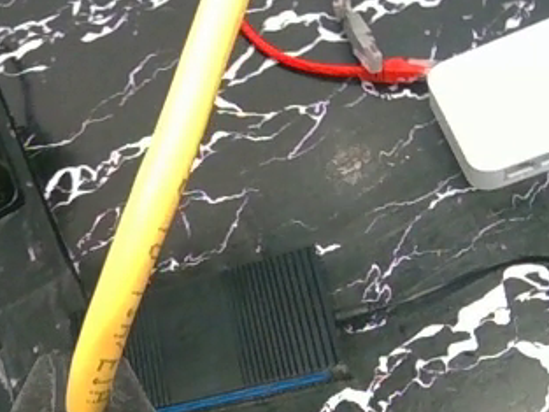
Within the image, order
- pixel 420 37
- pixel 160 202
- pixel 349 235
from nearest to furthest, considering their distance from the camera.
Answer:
1. pixel 160 202
2. pixel 349 235
3. pixel 420 37

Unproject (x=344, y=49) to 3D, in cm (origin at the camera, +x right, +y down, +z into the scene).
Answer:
(3.8, -9.2, 48.3)

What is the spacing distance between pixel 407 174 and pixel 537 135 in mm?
64

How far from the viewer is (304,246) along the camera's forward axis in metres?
0.433

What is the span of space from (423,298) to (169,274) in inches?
5.45

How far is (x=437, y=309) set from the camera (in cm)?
40.3

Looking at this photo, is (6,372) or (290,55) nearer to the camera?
(6,372)

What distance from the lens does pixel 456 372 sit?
38.8 cm

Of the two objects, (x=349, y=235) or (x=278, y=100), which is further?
(x=278, y=100)

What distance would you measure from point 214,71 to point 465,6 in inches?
16.04

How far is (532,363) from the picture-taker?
38.4cm

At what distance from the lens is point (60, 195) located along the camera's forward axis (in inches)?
18.99

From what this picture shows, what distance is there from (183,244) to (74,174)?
0.096 m

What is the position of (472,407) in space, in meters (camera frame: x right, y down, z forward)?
(0.090, 0.095, 0.379)

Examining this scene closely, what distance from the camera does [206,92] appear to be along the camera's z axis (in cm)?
9.6

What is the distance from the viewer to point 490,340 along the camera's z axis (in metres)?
0.392

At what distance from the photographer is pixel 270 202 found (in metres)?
0.448

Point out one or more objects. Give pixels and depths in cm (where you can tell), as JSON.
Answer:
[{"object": "orange cable", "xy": [167, 158]}, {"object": "flat black switch", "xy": [237, 337], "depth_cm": 39.1}]
